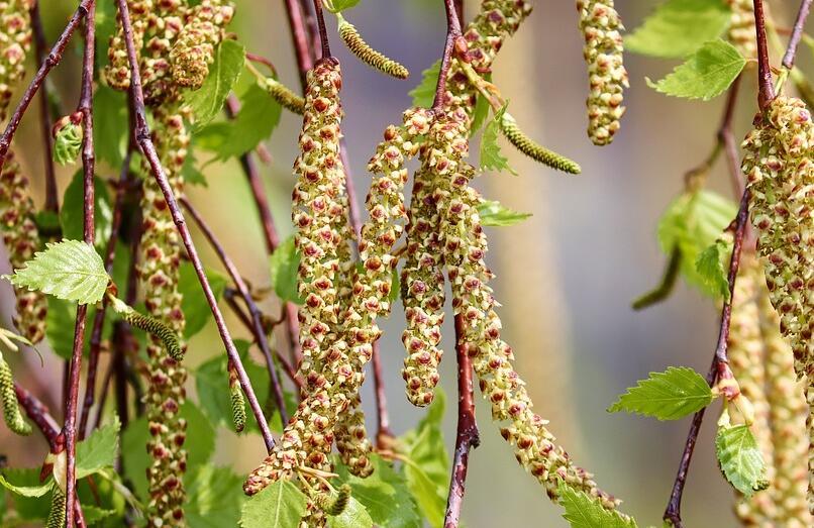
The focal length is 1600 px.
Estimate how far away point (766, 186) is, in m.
0.303
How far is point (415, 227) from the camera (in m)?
0.300
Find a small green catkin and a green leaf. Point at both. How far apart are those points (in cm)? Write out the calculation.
Small green catkin: pixel (535, 147), depth ≈ 31.1 cm
Green leaf: pixel (667, 395), depth ≈ 32.3 cm
Offset in the image plane ≈ 5.6 cm
Depth offset = 32.3 − 31.1 = 1.2 cm
Total distance = √(offset in the image plane² + depth offset²) = √(5.6² + 1.2²) = 5.7 cm
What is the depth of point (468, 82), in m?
0.318
